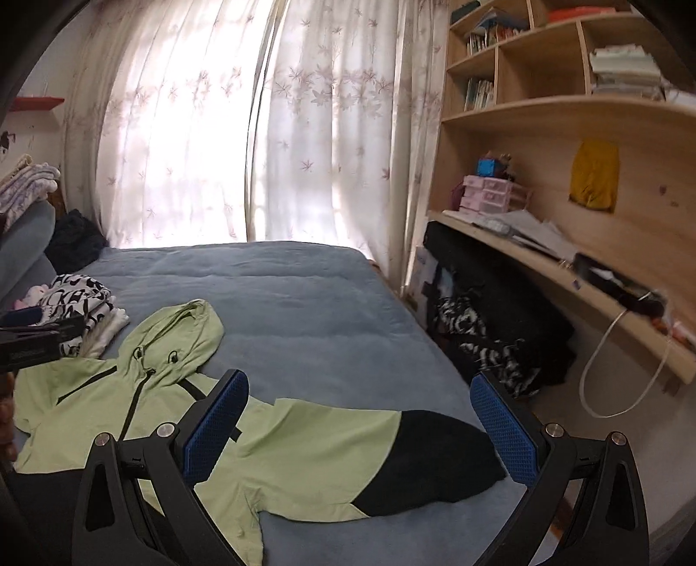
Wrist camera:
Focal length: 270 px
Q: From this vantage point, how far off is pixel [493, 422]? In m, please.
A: Close to 0.089 m.
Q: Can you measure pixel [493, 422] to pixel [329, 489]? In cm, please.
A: Best guess: 44.2 cm.
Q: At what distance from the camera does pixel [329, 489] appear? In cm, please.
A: About 39.2 cm.
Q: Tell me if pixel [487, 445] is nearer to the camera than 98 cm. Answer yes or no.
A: yes
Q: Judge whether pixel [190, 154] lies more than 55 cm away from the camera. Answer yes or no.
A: yes
